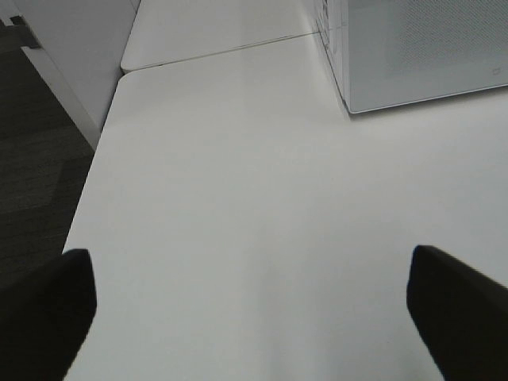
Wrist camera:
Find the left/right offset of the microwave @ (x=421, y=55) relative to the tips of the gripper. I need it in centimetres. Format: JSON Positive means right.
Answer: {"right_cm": 20.3}
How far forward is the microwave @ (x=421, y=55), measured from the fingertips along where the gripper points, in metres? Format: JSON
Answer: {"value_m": 0.377}
